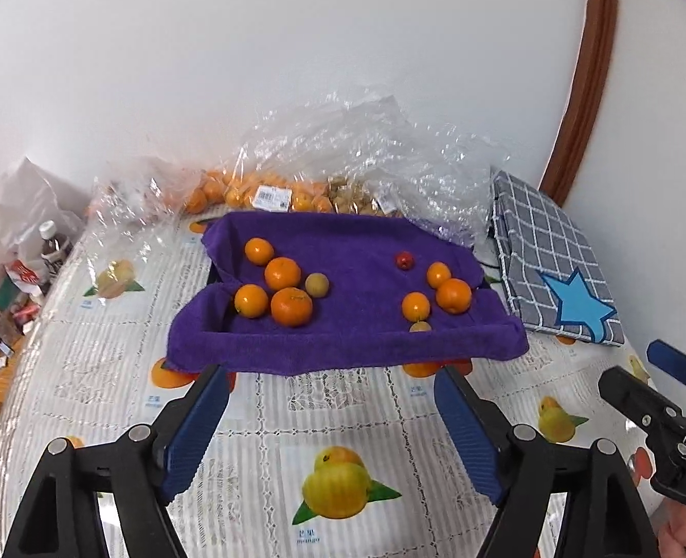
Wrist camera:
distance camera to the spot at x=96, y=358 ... 248mm
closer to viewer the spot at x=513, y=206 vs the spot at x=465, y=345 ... the spot at x=465, y=345
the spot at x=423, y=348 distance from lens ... 305mm
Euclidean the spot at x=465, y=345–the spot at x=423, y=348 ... 51mm
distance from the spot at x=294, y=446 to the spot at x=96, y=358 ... 224mm
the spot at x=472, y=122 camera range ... 547mm
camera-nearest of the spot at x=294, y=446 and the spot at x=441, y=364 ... the spot at x=294, y=446
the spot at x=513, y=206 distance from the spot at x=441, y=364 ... 334mm
